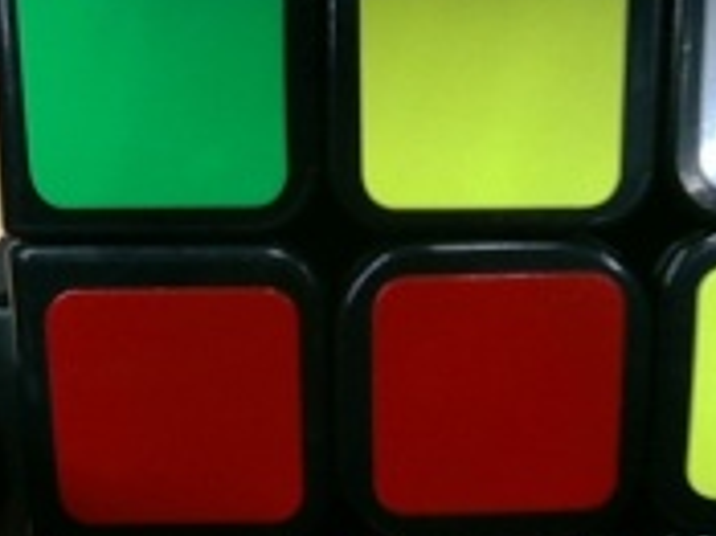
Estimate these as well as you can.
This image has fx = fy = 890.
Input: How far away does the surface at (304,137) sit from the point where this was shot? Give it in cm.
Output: 6.5 cm
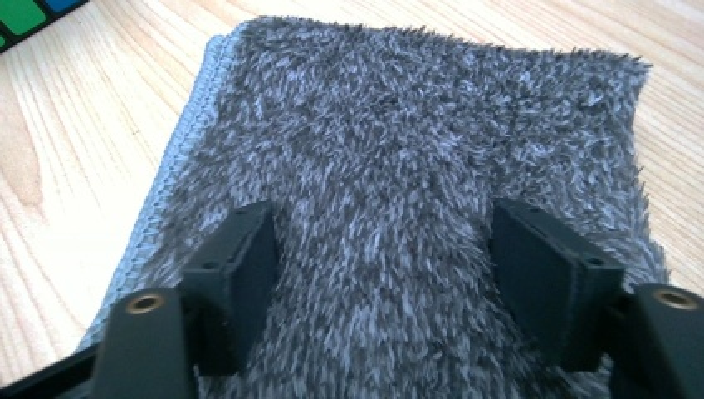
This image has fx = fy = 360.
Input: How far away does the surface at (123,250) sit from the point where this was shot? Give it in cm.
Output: 10.6 cm
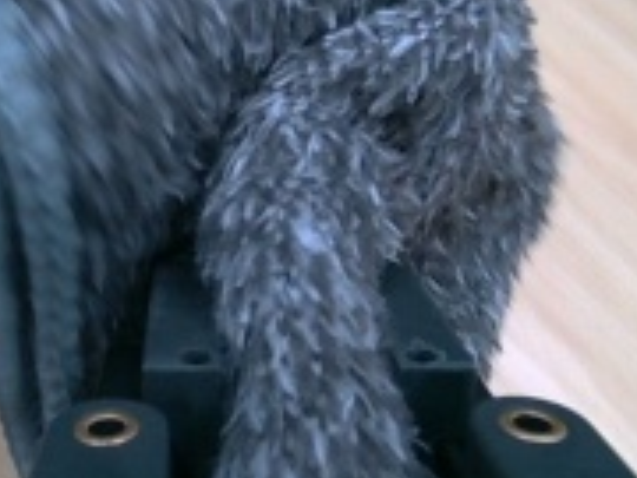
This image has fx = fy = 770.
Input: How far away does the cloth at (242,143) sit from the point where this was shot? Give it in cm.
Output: 8.9 cm
